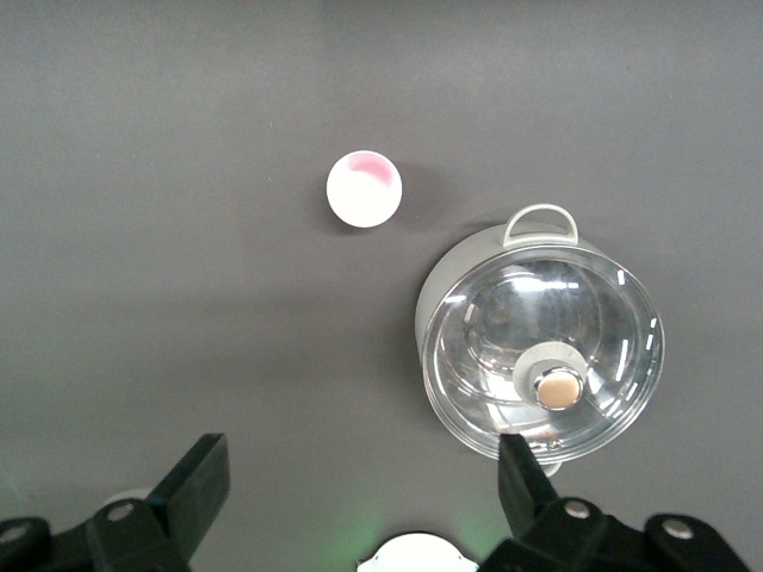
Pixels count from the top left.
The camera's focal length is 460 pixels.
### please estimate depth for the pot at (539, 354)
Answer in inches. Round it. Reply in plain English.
The pot at (539, 354) sits 17 inches from the camera.

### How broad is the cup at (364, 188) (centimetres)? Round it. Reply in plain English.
The cup at (364, 188) measures 8 centimetres across.

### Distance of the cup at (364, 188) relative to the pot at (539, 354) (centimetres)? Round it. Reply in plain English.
A string stretched from the pot at (539, 354) to the cup at (364, 188) would measure 25 centimetres.

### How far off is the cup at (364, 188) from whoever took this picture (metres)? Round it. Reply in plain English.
The camera is separated from the cup at (364, 188) by 0.51 metres.

